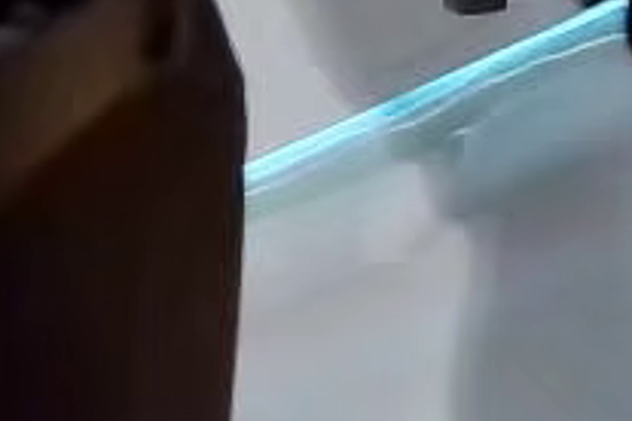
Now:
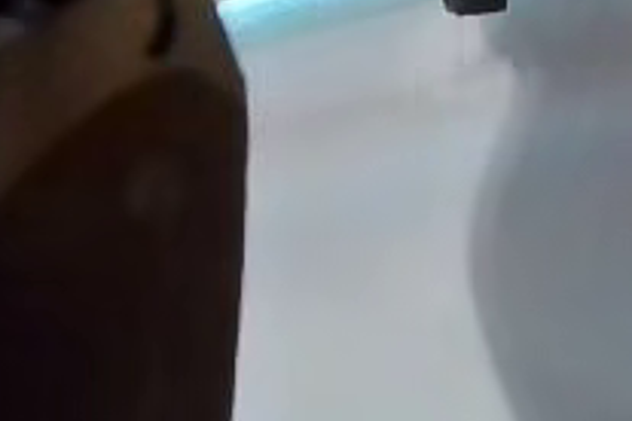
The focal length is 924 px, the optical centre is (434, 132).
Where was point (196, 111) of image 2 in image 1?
on the gripper
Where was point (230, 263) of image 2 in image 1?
on the gripper
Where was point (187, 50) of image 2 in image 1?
on the gripper
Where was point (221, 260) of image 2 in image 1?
on the gripper
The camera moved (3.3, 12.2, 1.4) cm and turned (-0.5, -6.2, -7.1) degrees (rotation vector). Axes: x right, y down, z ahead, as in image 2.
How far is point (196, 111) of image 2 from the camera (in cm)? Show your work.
In image 1: it moves with the camera, so can't triangulate
Estimated depth: about 6.7 cm
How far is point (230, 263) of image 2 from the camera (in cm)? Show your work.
In image 1: it moves with the camera, so can't triangulate
Estimated depth: about 7.7 cm
